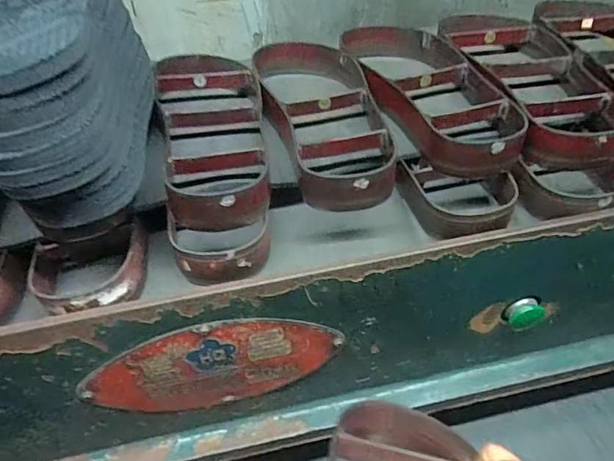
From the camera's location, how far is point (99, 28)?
0.34 meters

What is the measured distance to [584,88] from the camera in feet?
1.57

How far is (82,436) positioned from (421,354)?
35.5 centimetres

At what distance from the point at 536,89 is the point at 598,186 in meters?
0.14

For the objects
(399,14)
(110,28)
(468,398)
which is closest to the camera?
(110,28)

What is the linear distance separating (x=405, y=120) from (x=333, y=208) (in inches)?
5.00

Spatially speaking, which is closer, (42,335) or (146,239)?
(42,335)

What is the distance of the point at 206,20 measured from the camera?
54.10 inches

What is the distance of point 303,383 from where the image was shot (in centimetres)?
49.8

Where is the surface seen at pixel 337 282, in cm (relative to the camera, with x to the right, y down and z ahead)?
(2.6, 4.4, 39.9)

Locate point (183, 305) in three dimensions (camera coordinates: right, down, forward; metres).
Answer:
(-0.099, 0.060, 0.378)

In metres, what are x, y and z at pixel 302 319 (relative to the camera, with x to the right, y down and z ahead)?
(-0.004, 0.079, 0.419)

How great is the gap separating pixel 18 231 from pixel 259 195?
217mm

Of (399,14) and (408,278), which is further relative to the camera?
(399,14)

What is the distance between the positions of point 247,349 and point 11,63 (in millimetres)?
285

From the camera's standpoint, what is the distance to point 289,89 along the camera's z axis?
1.904ft

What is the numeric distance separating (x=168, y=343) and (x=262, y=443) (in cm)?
18.1

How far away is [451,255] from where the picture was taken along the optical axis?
407 mm

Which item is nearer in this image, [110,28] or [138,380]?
[110,28]

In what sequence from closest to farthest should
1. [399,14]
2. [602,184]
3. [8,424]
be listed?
1. [8,424]
2. [602,184]
3. [399,14]

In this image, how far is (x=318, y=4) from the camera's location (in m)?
1.42

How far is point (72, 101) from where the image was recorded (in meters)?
0.29

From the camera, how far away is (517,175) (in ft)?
1.51
